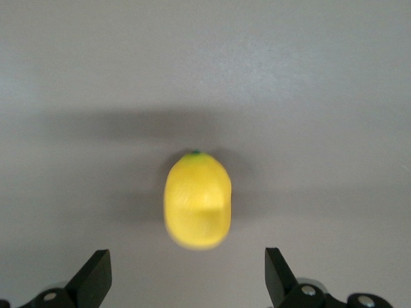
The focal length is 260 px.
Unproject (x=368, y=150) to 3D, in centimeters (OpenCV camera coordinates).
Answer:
(15.9, -0.3, 25.4)

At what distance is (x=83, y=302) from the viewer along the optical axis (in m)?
0.115

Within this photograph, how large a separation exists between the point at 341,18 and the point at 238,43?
0.299 feet

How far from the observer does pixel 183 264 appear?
0.284 metres

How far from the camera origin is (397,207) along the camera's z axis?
266 millimetres

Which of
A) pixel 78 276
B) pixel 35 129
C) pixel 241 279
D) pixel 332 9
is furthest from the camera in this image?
pixel 241 279

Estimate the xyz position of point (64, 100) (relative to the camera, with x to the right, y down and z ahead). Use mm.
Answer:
(-135, -51, 248)

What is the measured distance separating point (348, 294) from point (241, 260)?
128mm

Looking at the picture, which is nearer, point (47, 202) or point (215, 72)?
point (215, 72)

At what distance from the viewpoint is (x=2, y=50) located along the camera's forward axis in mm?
239

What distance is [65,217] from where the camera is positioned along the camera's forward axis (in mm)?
275

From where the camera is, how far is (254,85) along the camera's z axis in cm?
24.2

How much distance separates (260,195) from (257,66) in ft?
0.411

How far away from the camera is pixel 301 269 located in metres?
0.283

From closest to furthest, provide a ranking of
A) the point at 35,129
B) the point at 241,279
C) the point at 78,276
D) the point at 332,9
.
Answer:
1. the point at 78,276
2. the point at 332,9
3. the point at 35,129
4. the point at 241,279

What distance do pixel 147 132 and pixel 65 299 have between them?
0.172 m

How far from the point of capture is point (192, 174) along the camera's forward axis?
0.700ft

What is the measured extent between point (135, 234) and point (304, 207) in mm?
179

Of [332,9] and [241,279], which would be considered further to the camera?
[241,279]

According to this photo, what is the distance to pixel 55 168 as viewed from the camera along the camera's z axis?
263mm

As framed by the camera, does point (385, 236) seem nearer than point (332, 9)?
No

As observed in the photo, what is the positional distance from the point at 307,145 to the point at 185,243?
0.485 ft

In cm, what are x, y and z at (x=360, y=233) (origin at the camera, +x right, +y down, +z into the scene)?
(16.3, 8.4, 27.3)
